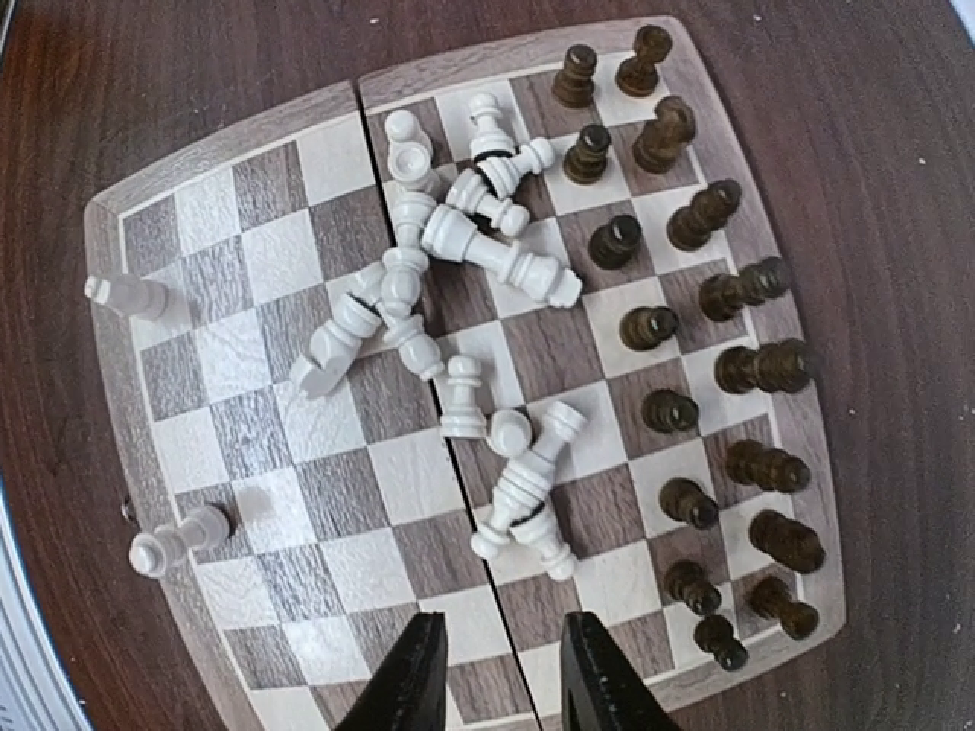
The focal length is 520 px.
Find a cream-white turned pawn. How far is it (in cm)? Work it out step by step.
Pixel: (468, 194)
Opposite edges: (454, 182), (523, 229)
Span in pixels = sqrt((523 - 454)**2 + (229 - 182)**2) = 83 px
Physical span ~ 2.8 cm
Distance from the camera = focal length * physical span / span in pixels = 520 * 2.8 / 83 = 17.5 cm
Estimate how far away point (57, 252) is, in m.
0.21
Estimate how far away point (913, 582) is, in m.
0.20
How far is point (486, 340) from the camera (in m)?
0.18
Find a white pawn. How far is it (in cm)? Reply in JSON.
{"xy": [130, 296], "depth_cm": 15.8}
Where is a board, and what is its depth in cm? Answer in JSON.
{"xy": [351, 501], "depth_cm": 17.8}
